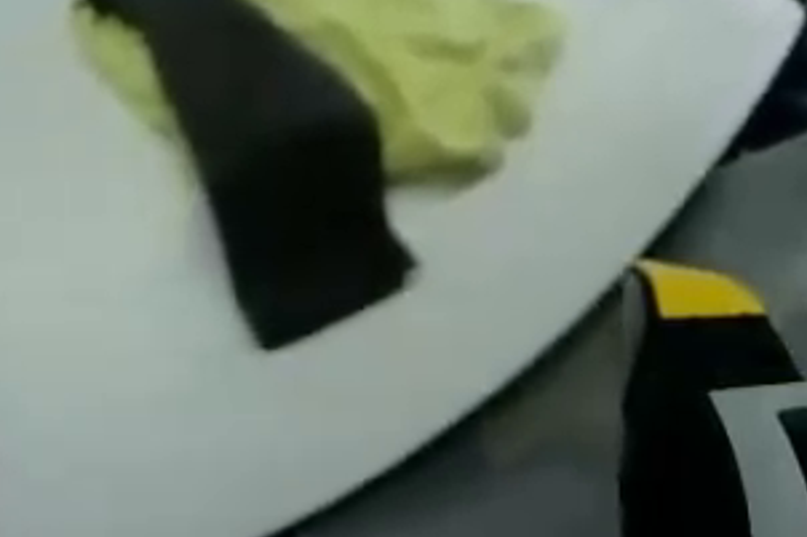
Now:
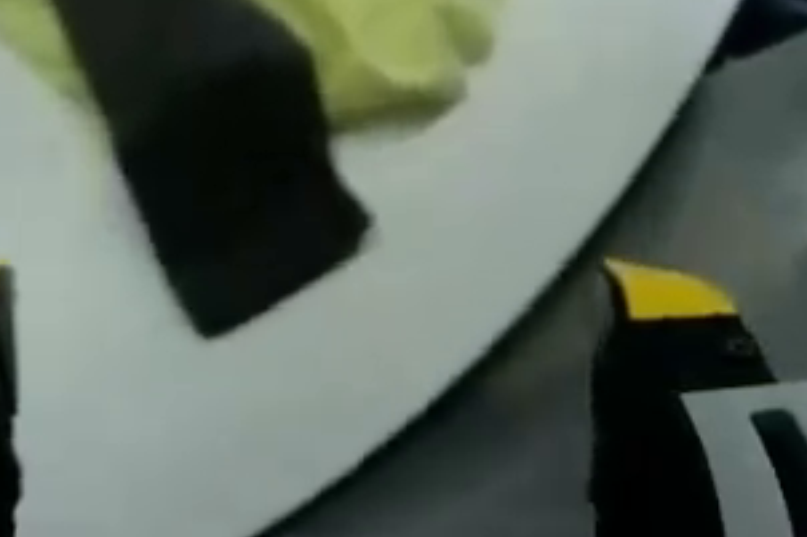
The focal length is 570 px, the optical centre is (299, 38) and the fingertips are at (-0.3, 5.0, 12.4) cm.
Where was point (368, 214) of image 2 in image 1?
[413, 258]
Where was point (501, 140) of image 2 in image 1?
[533, 206]
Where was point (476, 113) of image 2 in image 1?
[513, 181]
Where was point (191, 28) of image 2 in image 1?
[277, 89]
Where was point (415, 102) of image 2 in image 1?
[460, 166]
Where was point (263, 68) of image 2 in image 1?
[336, 128]
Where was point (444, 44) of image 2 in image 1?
[489, 120]
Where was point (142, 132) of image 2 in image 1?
[230, 175]
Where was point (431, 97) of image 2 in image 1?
[475, 164]
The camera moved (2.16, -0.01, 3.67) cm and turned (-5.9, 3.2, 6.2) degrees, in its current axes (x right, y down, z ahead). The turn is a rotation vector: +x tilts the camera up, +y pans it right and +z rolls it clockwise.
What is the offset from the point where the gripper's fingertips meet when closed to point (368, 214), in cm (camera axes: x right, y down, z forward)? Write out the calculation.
Same point in image 1: (413, 258)
Lens distortion: too large to triangulate
Estimated depth ≈ 23.7 cm
Right of the camera ≈ 3.0 cm
Down from the camera ≈ 7.6 cm
Offset = (right, down, depth) − fingertips = (3.0, 7.6, 23.7) − (-0.3, 5.0, 12.4) = (3.3, 2.6, 11.3) cm
Is that point where the fingertips would close? no
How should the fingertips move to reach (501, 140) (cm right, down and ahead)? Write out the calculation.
Same point in image 1: (533, 206)
Lens distortion: too large to triangulate
Estimated depth ≈ 27.7 cm
Right of the camera ≈ 10.4 cm
Down from the camera ≈ 5.3 cm
Offset = (right, down, depth) − fingertips = (10.4, 5.3, 27.7) − (-0.3, 5.0, 12.4) = (10.7, 0.3, 15.3) cm
Is that point where the fingertips would close? no
